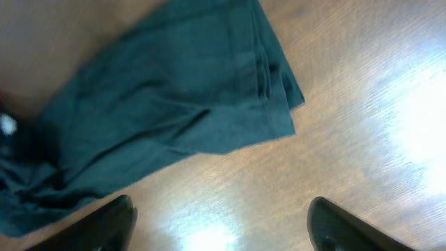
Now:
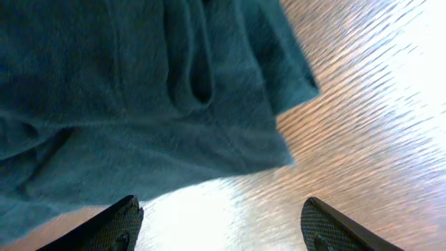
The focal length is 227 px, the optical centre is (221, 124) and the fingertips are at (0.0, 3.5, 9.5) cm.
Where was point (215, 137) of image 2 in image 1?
[265, 118]
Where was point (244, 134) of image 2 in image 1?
[279, 117]
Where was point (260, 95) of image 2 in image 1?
[284, 100]
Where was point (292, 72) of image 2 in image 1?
[295, 93]
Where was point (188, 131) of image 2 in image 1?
[253, 115]
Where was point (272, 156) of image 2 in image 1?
[288, 129]
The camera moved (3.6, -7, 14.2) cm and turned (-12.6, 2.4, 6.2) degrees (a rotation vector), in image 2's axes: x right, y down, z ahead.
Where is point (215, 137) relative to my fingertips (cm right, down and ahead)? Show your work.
Match in image 1: (265, 118)
Lens distortion: small
Without the rotation = (265, 118) rotated by (12.6, -2.4, -6.2) degrees = (253, 63)
Parallax in y = 63 − 137 = -74 px
Pixels from centre = 63 − 124 = -61 px
Depth = (focal length × move down − pixels from centre × move ahead) ÷ parallax = (227 × (-7) − (-61) × 14.2) ÷ (-74) = (-1589 − (-866.2)) ÷ (-74) = -722.8 ÷ (-74) = 9.8 cm
Right of the camera = (x − centre x) × depth ÷ focal length = (215 − 221) × 9.8 ÷ 227 = -0.3 cm
Down from the camera = (y − centre y) × depth ÷ focal length = (137 − 124) × 9.8 ÷ 227 = 0.6 cm
Offset = (right, down, depth) − fingertips = (-0.3, 0.6, 9.8) − (0.0, 3.5, 9.5) = (-0.3, -2.9, 0.3) cm
Between the fingers? no
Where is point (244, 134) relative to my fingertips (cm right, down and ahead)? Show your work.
Match in image 1: (279, 117)
Lens distortion: small
Without the rotation = (279, 117) rotated by (12.6, -2.4, -6.2) degrees = (267, 60)
Parallax in y = 60 − 134 = -74 px
Pixels from centre = 60 − 124 = -64 px
Depth = (focal length × move down − pixels from centre × move ahead) ÷ parallax = (227 × (-7) − (-64) × 14.2) ÷ (-74) = (-1589 − (-908.8)) ÷ (-74) = -680.2 ÷ (-74) = 9.2 cm
Right of the camera = (x − centre x) × depth ÷ focal length = (244 − 221) × 9.2 ÷ 227 = 0.9 cm
Down from the camera = (y − centre y) × depth ÷ focal length = (134 − 124) × 9.2 ÷ 227 = 0.4 cm
Offset = (right, down, depth) − fingertips = (0.9, 0.4, 9.2) − (0.0, 3.5, 9.5) = (0.9, -3.1, -0.3) cm
Between the fingers? no
